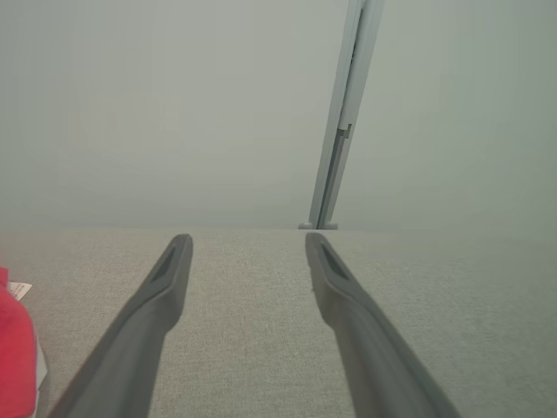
Of pixel (169, 400) and pixel (463, 53), the one in front from the camera's view is pixel (169, 400).
Of pixel (235, 311) and pixel (240, 206), the one in front from the camera's view is pixel (235, 311).
The distance between the camera and pixel (405, 15) comes out to sixty centimetres.
From the lens, pixel (249, 138) is about sixty-four centimetres away.
As far as I can tell, pixel (411, 61) is sixty-four centimetres from the camera.
Going straight from pixel (235, 311) to pixel (405, 15) covers sixty-seven centimetres.
